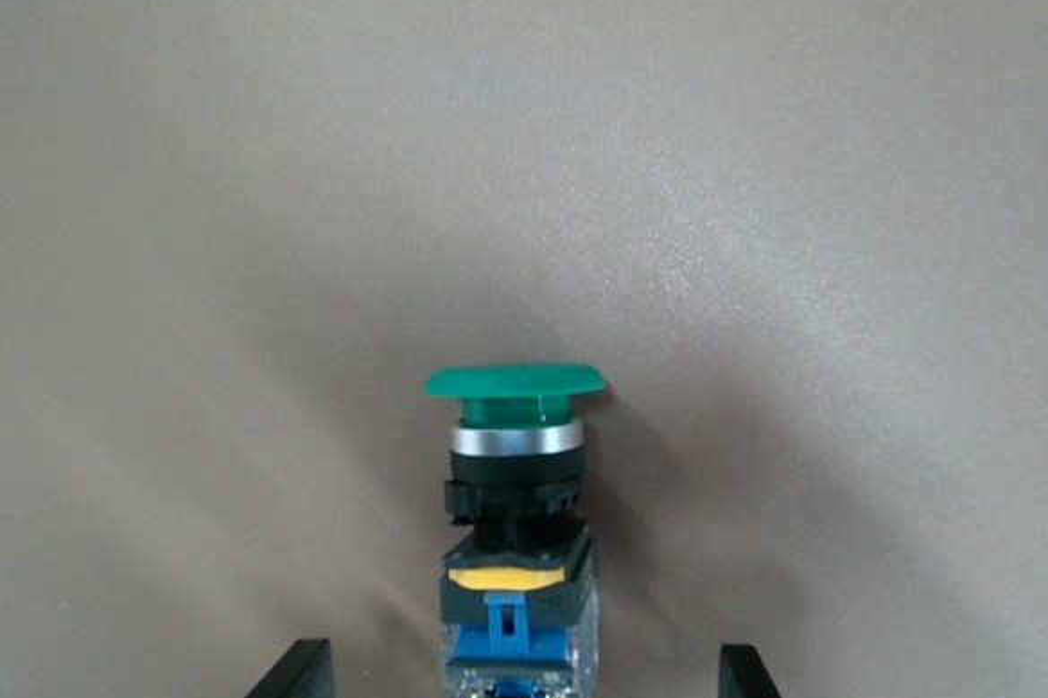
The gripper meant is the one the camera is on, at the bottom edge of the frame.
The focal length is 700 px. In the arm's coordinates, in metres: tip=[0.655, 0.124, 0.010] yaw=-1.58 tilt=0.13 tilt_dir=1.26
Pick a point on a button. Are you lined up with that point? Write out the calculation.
Button: pixel (517, 571)
Spot straight below the gripper: (533, 664)
Gap right in the picture: about 0.002 m
Gap up in the picture: about 0.029 m
Picture right, in the arm's axes = (cos(yaw), sin(yaw)) = (cos(-1.58), sin(-1.58)) = (-0.009, -1.000)
Picture up, in the arm's axes = (-sin(yaw), cos(yaw)) = (1.000, -0.009)
Move = gap right * picture right + gap up * picture up = 0.002 * (-0.009, -1.000) + 0.029 * (1.000, -0.009) = (0.029, -0.002) m
Goal = tip + move = (0.655, 0.124) + (0.029, -0.002) = (0.684, 0.122) m
Distance to move = sqrt(0.029^2 + (-0.002)^2) = 0.029 m
Lined up (within 0.02 m)? 0.029 >= 0.02, so no
